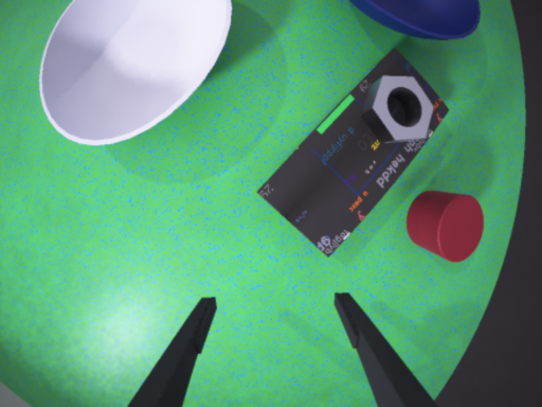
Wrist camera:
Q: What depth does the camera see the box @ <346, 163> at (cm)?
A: ~15.2 centimetres
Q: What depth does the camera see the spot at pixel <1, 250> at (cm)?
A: ~17.6 centimetres
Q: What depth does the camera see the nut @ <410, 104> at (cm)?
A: ~13.9 centimetres
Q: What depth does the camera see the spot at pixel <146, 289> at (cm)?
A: ~18.3 centimetres
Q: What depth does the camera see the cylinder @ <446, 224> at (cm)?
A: ~13.8 centimetres
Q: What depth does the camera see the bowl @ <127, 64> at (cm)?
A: ~15.8 centimetres
